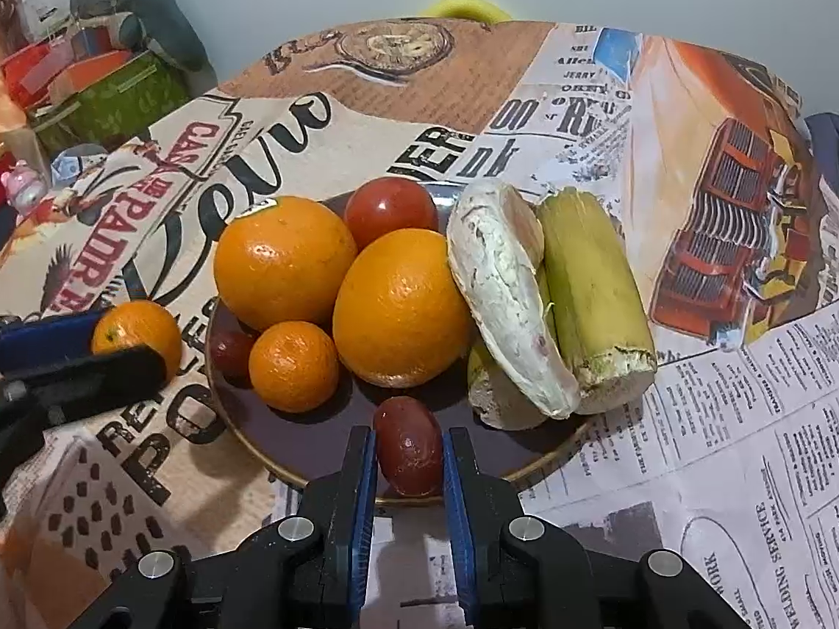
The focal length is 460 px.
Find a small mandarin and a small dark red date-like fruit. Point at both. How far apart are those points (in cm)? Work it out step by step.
Small mandarin: pixel (293, 366), depth ~ 17.1 cm
Small dark red date-like fruit: pixel (410, 445), depth ~ 11.9 cm
Difference in the image plane ~ 4.7 cm
Depth difference = 17.1 - 11.9 = 5.2 cm
Distance = sqrt(difference in the image plane**2 + depth difference**2) = sqrt(4.7**2 + 5.2**2) = 7.0 cm
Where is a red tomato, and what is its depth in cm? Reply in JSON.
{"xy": [392, 210], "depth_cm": 21.5}
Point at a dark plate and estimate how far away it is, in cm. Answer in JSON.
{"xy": [307, 441], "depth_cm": 17.4}
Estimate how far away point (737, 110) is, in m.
0.287
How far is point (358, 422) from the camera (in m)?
0.184
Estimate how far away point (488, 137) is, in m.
0.333
